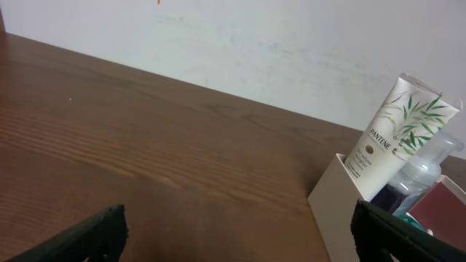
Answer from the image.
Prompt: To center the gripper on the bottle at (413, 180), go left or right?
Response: right

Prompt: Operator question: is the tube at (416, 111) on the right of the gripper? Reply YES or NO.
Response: YES

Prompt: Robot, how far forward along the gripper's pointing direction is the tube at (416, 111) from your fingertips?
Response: around 14.7 cm

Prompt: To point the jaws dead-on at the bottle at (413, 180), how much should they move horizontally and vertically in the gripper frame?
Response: right 21.3 cm and down 10.3 cm

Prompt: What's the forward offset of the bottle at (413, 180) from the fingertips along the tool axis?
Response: around 15.5 cm

